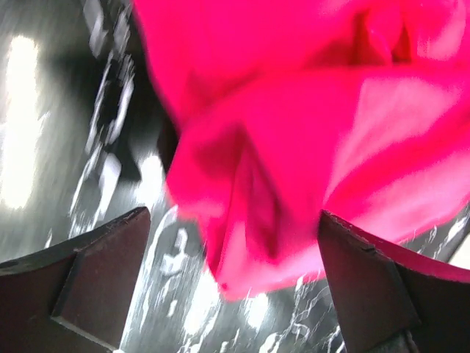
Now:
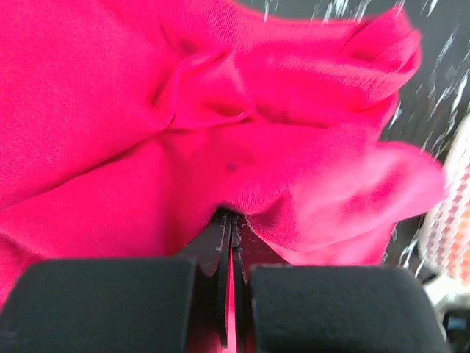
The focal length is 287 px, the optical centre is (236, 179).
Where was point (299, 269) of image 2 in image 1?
on the gripper
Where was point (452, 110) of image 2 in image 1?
out of view
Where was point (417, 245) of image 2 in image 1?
out of view
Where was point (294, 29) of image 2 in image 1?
out of view
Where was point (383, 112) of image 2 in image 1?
out of view
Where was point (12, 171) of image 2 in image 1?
out of view
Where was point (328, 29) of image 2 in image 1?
out of view
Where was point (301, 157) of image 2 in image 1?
out of view
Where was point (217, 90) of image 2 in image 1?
out of view
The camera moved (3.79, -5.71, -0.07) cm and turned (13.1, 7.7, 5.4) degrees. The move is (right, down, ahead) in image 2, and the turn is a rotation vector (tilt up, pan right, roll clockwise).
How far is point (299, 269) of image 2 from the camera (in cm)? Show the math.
In image 1: it moves with the camera, so can't triangulate
Depth ≈ 3.5 cm
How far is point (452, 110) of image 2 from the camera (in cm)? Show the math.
In image 1: out of view, so can't triangulate
Depth ≈ 28.7 cm
